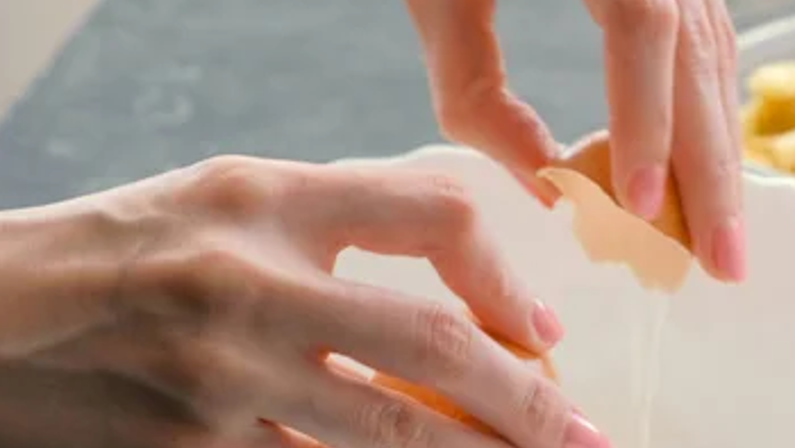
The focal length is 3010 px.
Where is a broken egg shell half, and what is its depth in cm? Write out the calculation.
Position in the image: (618, 224)
Endpoints: (562, 158), (682, 283)
Apparent size = √((682 - 562)² + (283 - 158)²) = 173 px
Physical size ≈ 4.0 cm
Depth = focal length × physical size / apparent size = 3010 × 4.0 / 173 = 69.6 cm
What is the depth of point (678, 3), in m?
0.671
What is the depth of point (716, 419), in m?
0.775
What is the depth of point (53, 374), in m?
0.584
